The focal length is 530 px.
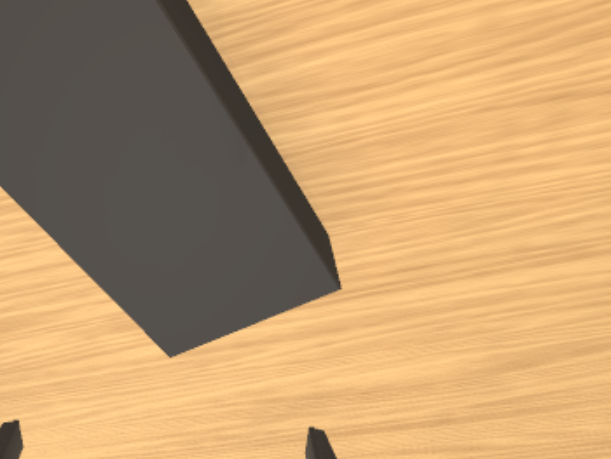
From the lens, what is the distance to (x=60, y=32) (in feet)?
0.492

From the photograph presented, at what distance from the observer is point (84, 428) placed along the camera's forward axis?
328 mm

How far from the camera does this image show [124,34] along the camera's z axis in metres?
0.153

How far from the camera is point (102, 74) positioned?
0.159 m

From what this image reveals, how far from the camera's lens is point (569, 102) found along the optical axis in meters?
0.231

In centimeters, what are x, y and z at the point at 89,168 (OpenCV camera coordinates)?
(-7.5, -2.2, 17.7)

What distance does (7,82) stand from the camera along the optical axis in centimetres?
15.6

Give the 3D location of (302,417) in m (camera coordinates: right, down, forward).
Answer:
(-0.003, 0.119, 0.340)

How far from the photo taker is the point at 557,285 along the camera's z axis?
0.291 meters

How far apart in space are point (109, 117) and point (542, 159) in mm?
178

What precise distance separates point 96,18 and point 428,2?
11.5 centimetres

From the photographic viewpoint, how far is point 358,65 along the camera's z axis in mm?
210
